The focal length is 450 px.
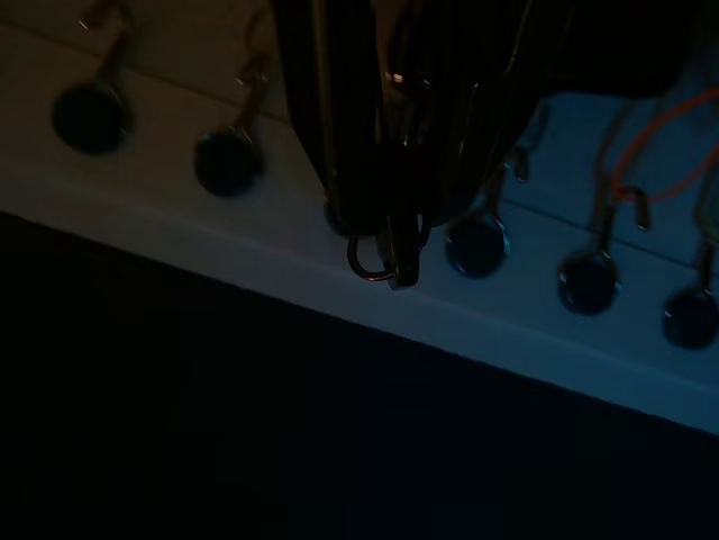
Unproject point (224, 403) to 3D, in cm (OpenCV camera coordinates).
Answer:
(-4.3, 3.9, 13.9)

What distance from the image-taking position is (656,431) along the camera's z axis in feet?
0.495

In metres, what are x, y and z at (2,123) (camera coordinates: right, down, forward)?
(-0.102, -0.044, 0.125)

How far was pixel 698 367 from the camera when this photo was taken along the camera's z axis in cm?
14.9

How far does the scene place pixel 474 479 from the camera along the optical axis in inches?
5.81

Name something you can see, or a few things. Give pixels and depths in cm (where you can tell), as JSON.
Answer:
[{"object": "hook knob", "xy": [475, 244], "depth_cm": 13.7}, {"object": "key ring", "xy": [381, 257]}]

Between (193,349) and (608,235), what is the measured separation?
5.31 inches

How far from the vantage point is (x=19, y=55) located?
0.124m

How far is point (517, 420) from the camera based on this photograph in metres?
0.147

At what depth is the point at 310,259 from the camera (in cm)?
13.6

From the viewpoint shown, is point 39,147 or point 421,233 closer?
point 421,233

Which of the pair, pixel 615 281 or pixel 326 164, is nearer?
pixel 326 164

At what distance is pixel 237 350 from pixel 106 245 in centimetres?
5.0

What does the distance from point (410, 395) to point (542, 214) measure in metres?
0.071

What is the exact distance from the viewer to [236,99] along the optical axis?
0.130 meters

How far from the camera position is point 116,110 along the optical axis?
125 millimetres

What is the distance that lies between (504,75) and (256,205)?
8.4 cm

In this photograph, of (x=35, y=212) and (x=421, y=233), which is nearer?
(x=421, y=233)
